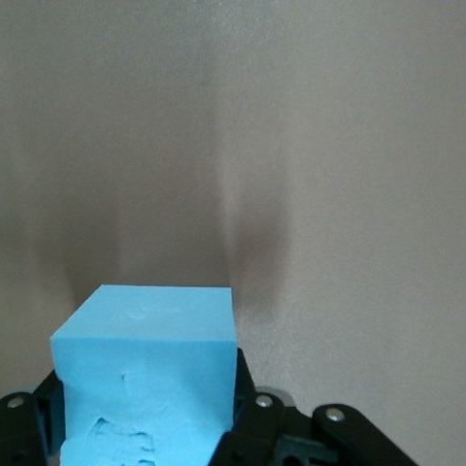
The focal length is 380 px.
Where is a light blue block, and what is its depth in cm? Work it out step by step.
Position in the image: (144, 354)
Endpoints: (58, 375), (234, 375)
Size in the image = 234 - 58 = 176 px
Real size ≈ 5.8 cm
Depth = focal length * real size / size in the image = 380 * 5.8 / 176 = 12.5 cm
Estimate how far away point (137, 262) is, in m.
0.174
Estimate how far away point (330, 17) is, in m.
0.151
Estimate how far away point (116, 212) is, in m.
0.171
